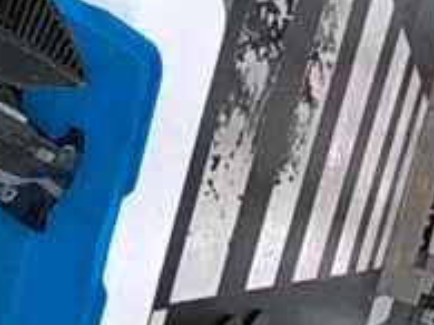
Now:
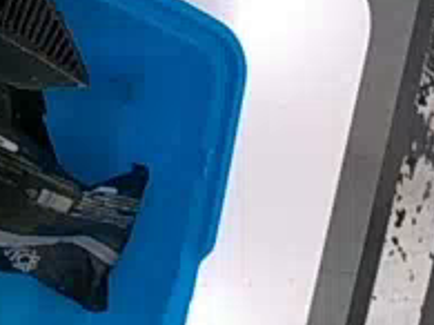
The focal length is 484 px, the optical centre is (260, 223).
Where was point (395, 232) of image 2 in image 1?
[210, 175]
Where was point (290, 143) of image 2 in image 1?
[165, 111]
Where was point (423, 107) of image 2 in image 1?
[241, 63]
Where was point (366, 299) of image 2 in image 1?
[183, 234]
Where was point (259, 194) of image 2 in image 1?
hidden
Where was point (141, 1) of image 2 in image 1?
[104, 25]
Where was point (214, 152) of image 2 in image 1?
[137, 126]
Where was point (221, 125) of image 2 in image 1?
[143, 108]
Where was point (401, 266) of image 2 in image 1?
[214, 205]
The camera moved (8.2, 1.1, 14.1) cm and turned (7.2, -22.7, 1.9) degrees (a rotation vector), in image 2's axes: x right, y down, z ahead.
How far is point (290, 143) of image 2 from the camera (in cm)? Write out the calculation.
Match in image 1: (165, 111)
Lens distortion: small
With the camera's turn undone = (165, 111) rotated by (-7.2, 22.7, -1.9) degrees = (357, 174)
Parallax in x = 357 − 290 = 67 px
Pixels from centre = 357 − 260 = 97 px
Depth = (focal length × move right − pixels from centre × move ahead) / parallax = (484 × 8.2 − 97 × 14.1) / 67 = (3968.8 − 1367.7) / 67 = 2601.1 / 67 = 38.8 cm
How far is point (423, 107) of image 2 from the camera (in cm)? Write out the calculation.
Match in image 1: (241, 63)
Lens distortion: small
With the camera's turn undone = (241, 63) rotated by (-7.2, 22.7, -1.9) degrees = (433, 118)
Parallax in y = 118 − 107 = 11 px
Pixels from centre = 118 − 223 = -105 px
Depth = (focal length × move down − pixels from centre × move ahead) / parallax = (484 × 1.1 − (-105) × 14.1) / 11 = (532.4 − (-1480.5)) / 11 = 2012.9 / 11 = 183.0 cm
